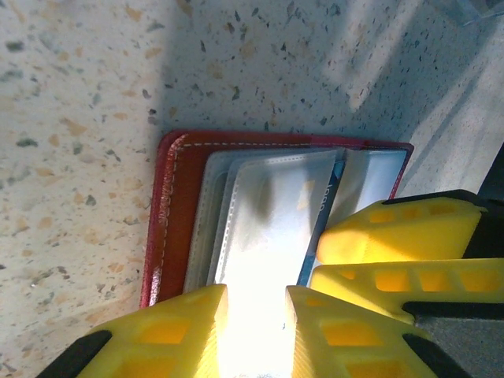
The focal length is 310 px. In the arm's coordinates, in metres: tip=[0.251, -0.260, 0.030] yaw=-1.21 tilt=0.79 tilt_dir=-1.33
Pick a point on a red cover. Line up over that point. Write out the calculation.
Red cover: at (184, 151)
Going straight down, the gripper lands at: (229, 278)
Offset right in the image ≈ -0.009 m
Offset up in the image ≈ 0.048 m
Image right, in the arm's axes = (cos(yaw), sin(yaw)) = (cos(-1.21), sin(-1.21)) = (0.353, -0.936)
Image up, in the arm's axes = (-sin(yaw), cos(yaw)) = (0.936, 0.353)
Move = offset right × image right + offset up × image up = -0.009 × (0.353, -0.936) + 0.048 × (0.936, 0.353) = (0.042, 0.025) m
Target = tip + move = (0.251, -0.260) + (0.042, 0.025) = (0.293, -0.235) m
Length of the move = √(0.042² + 0.025²) = 0.049 m
Lined up already (within 0.02 m)? 0.049 ≥ 0.02, so no
